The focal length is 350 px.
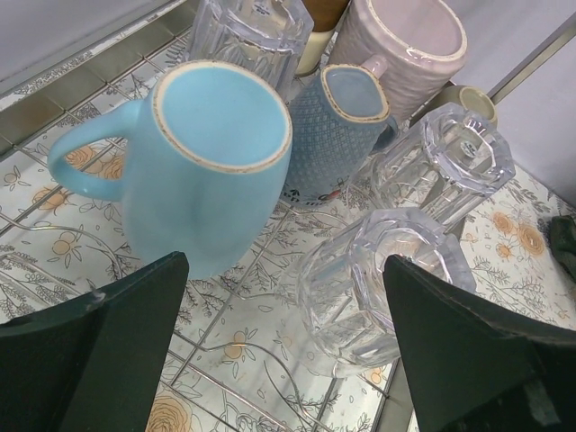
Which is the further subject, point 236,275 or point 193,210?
point 236,275

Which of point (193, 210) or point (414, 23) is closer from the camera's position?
point (193, 210)

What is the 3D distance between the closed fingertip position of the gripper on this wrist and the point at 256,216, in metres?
0.03

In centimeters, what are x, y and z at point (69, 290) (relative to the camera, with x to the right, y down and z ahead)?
(-14.6, 4.6, 23.0)

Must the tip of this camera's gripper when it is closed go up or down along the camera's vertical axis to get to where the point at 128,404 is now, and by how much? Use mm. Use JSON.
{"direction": "down", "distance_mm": 35}

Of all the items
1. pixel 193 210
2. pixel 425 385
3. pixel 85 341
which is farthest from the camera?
pixel 193 210

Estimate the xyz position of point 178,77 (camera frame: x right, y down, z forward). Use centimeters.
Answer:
(-4.5, -5.7, 13.9)

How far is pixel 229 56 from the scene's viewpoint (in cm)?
20.5

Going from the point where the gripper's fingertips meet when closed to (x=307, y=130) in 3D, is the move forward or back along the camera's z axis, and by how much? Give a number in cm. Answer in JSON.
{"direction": "forward", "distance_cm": 5.8}

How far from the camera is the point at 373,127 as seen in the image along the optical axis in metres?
0.20

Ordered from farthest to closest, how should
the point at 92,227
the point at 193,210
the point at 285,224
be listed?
the point at 285,224
the point at 92,227
the point at 193,210

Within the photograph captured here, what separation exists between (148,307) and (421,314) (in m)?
0.09

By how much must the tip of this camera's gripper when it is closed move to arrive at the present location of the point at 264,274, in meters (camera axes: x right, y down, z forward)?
(-0.017, 0.025, 0.132)

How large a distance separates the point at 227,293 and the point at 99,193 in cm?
11.5

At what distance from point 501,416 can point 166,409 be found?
0.689 ft

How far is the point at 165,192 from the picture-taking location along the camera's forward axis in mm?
140

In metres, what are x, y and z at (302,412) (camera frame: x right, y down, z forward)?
(0.009, 0.136, 0.247)

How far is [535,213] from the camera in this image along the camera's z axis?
44.0cm

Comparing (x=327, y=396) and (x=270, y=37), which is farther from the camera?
(x=327, y=396)

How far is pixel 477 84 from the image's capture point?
1.472 feet

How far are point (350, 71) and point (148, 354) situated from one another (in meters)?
0.18

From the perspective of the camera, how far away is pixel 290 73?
9.00 inches

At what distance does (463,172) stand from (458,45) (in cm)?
13.3

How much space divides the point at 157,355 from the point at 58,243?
166 millimetres

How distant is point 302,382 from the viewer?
256 mm

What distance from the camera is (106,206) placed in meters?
0.26

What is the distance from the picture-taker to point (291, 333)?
10.55 inches
